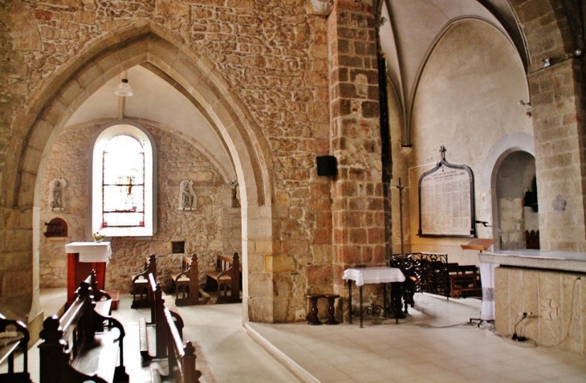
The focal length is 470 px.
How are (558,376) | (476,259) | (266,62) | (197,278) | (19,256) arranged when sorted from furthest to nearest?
1. (476,259)
2. (197,278)
3. (266,62)
4. (19,256)
5. (558,376)

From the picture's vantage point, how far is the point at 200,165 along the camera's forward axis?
10398mm

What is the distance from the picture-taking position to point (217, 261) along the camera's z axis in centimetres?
1000

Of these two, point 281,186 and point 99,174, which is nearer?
point 281,186

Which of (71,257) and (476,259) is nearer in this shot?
(71,257)

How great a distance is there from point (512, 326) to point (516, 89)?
5322mm

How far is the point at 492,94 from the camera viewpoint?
9086 mm

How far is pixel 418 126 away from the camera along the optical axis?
1149 cm

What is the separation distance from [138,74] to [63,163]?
259cm

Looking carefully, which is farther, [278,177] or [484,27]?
[484,27]

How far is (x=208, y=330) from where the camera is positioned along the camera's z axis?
586cm

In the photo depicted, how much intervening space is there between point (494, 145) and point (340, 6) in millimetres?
4609

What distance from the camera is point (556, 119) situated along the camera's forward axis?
267 inches

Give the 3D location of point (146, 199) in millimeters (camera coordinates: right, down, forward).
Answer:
(-3141, 172, 10133)

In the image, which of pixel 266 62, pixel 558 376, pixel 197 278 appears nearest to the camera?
pixel 558 376

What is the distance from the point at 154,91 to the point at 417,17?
560 cm

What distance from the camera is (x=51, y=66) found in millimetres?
5324

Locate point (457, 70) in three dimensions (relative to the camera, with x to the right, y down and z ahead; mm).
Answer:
(3490, -2565, 10000)

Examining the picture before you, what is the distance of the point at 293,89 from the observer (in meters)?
6.21

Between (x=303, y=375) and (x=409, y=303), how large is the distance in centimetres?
327

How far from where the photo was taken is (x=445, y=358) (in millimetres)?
4121

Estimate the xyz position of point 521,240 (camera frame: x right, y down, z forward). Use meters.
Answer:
(4.34, 0.93, 8.99)

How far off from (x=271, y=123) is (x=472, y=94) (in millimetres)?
5382
